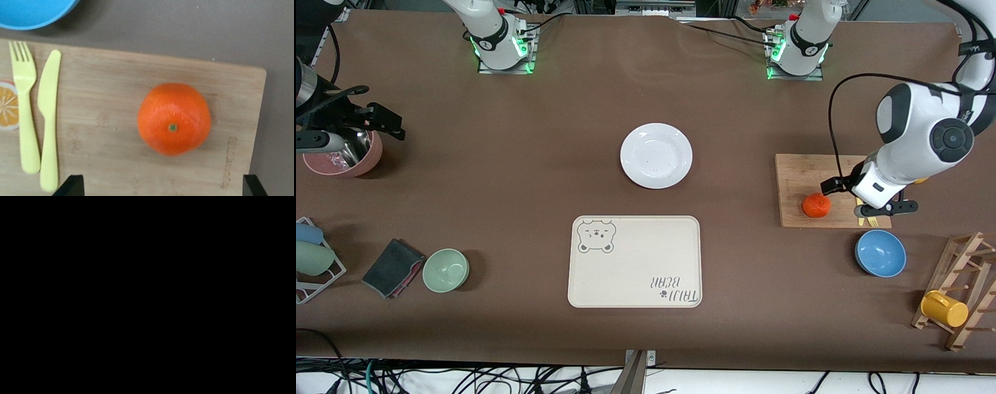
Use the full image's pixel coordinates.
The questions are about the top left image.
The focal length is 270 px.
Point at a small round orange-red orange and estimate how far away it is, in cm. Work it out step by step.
Position in the image: (173, 119)
Edges: (137, 119), (211, 119)
Span in pixels = 211 - 137 = 74 px
Actual span ≈ 7.3 cm
Distance = focal length * actual span / span in pixels = 270 * 7.3 / 74 = 26.6 cm
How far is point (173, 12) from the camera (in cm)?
30.4
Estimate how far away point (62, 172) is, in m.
0.326
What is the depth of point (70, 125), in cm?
31.4
